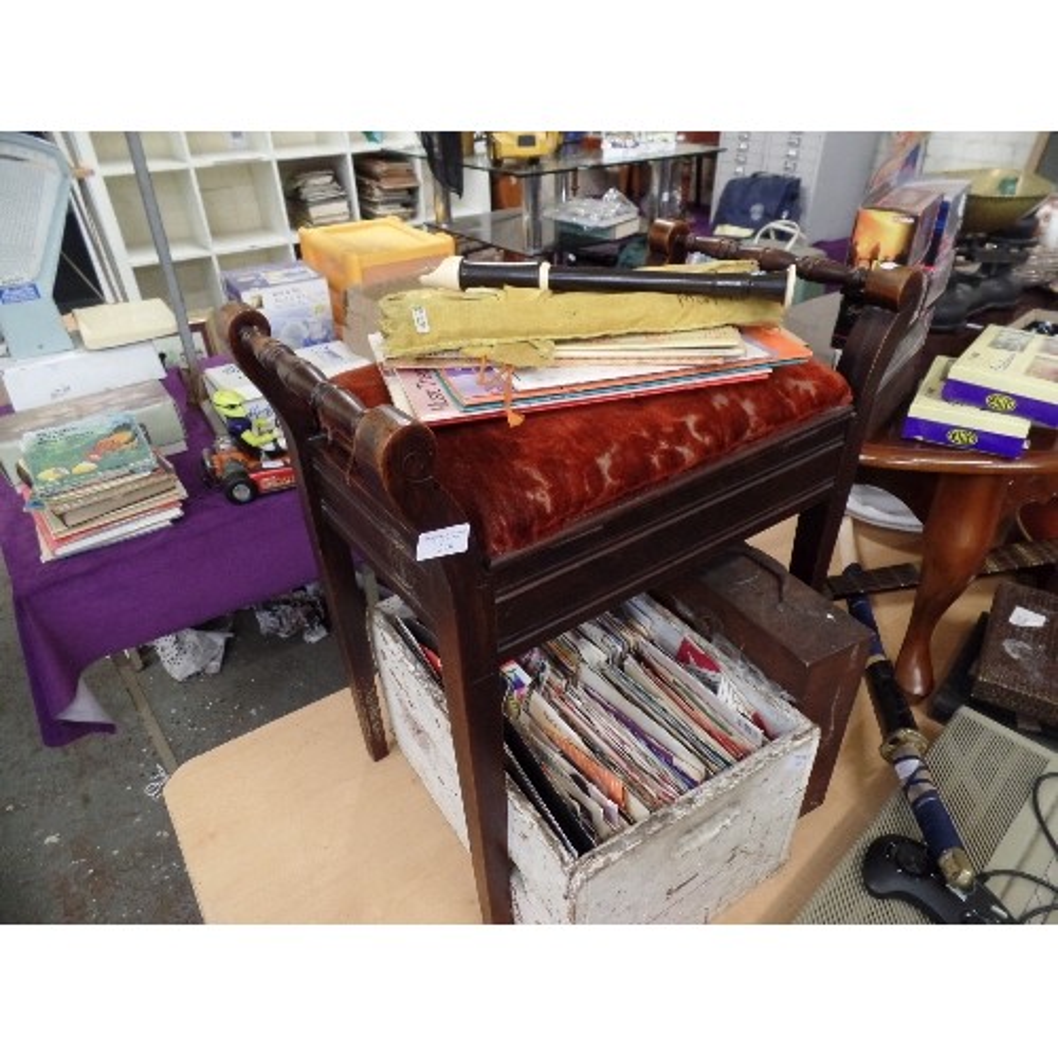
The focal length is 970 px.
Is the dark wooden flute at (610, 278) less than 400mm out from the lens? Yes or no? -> no
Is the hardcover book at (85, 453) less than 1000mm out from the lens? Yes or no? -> no
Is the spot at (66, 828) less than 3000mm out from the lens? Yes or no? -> yes
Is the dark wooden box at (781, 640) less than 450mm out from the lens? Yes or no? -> no
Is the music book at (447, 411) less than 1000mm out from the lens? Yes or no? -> yes
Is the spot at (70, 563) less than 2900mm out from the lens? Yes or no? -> yes
